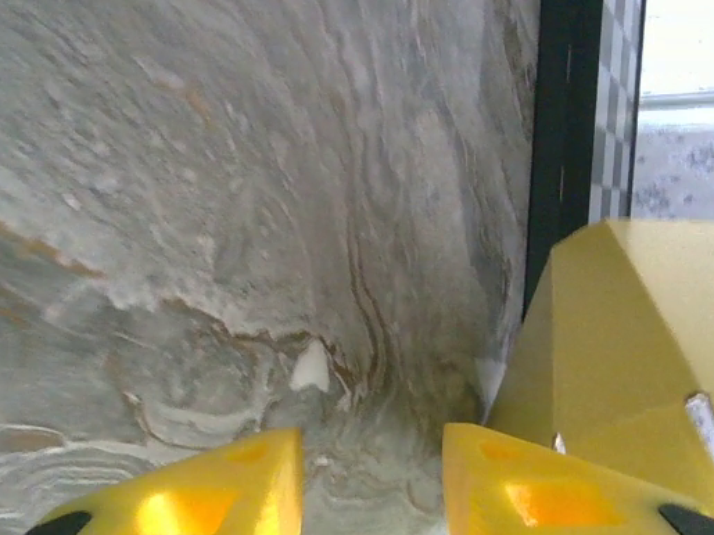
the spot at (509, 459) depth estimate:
7.6 cm
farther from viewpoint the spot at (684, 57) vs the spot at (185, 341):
the spot at (684, 57)
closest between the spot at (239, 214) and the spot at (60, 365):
the spot at (60, 365)
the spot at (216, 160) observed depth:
14.5 cm
